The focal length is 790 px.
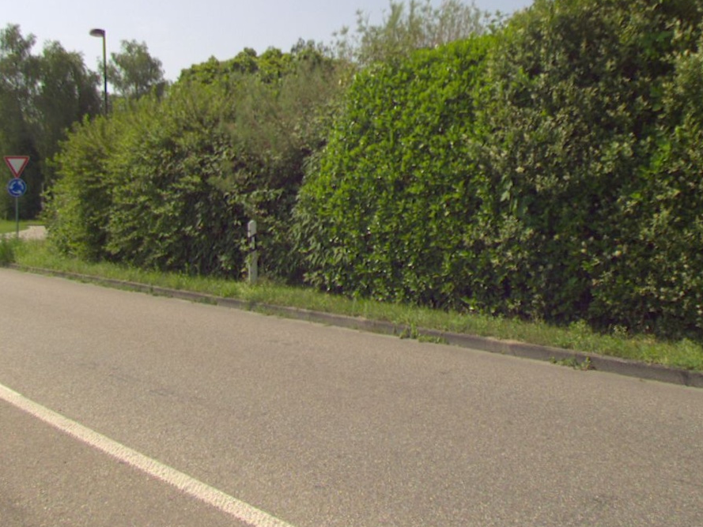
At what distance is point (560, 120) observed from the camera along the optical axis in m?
8.29

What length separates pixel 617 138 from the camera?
314 inches

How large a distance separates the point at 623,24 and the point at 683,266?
2.42 meters

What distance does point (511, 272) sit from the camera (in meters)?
8.64

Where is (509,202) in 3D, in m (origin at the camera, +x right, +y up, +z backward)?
(1.69, 0.64, -8.51)

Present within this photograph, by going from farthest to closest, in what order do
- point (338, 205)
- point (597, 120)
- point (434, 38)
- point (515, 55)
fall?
1. point (434, 38)
2. point (338, 205)
3. point (515, 55)
4. point (597, 120)

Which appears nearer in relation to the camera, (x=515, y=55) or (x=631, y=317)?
(x=631, y=317)

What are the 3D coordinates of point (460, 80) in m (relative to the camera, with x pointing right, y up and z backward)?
(1.32, 2.14, -9.46)

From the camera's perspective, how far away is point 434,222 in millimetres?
9480

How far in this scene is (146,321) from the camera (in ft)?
36.8

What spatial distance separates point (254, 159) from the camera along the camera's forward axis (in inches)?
503

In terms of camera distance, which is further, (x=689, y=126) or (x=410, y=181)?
(x=410, y=181)

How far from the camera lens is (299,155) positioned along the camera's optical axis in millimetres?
12662

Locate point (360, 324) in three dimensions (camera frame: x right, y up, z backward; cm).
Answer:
(9, -71, -966)

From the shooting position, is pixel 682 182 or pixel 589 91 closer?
pixel 682 182

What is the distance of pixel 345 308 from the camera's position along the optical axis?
10850 millimetres

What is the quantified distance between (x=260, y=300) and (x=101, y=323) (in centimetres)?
238

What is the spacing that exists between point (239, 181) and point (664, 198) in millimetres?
7586

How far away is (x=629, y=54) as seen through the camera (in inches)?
303

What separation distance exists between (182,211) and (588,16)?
794 centimetres

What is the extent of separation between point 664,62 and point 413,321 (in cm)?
389

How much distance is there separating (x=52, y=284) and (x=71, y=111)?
63.7 metres

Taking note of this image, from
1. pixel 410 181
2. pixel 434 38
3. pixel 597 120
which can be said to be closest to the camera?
pixel 597 120
